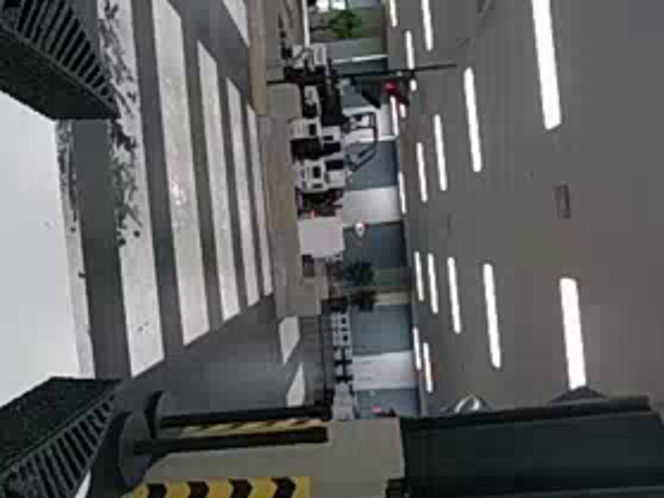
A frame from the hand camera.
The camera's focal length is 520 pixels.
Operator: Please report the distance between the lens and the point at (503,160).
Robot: 5.39 meters
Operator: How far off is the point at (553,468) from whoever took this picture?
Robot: 1.45 meters
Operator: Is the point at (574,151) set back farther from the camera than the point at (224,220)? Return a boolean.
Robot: false
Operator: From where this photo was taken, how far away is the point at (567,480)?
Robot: 1.44 meters
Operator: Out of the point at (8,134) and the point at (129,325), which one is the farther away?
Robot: the point at (129,325)
